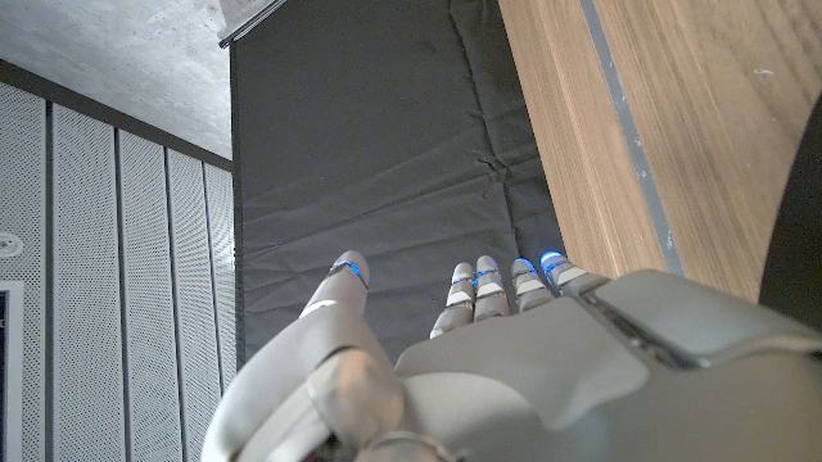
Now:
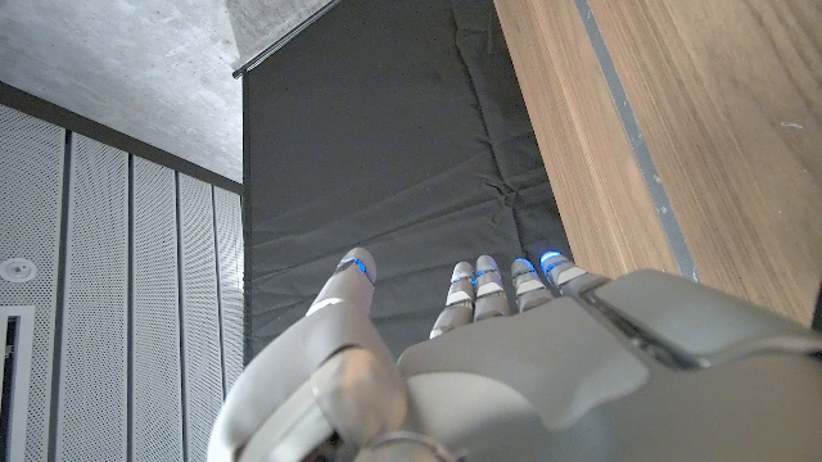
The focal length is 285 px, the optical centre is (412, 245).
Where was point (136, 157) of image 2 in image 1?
[122, 131]
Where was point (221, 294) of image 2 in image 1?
[215, 275]
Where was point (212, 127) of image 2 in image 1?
[200, 101]
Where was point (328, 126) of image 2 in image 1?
[318, 99]
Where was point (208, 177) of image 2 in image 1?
[198, 154]
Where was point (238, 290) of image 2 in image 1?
[231, 271]
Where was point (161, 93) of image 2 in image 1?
[144, 63]
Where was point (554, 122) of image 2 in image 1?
[545, 92]
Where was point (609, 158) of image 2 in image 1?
[595, 125]
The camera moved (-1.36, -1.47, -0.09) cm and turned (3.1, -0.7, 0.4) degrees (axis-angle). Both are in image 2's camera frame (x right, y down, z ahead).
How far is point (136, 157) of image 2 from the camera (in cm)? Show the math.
In image 1: (122, 131)
Lens distortion: small, but non-square pixels can throw off triangulation
Depth ≈ 135.9 cm
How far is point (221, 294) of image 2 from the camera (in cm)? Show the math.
In image 1: (215, 275)
Lens distortion: small
Without the rotation = (215, 275) rotated by (-3.1, 0.7, -0.4) degrees = (219, 292)
Shift in x = 219 - 221 = -2 px, too small to triangulate
Depth ≈ 158.6 cm
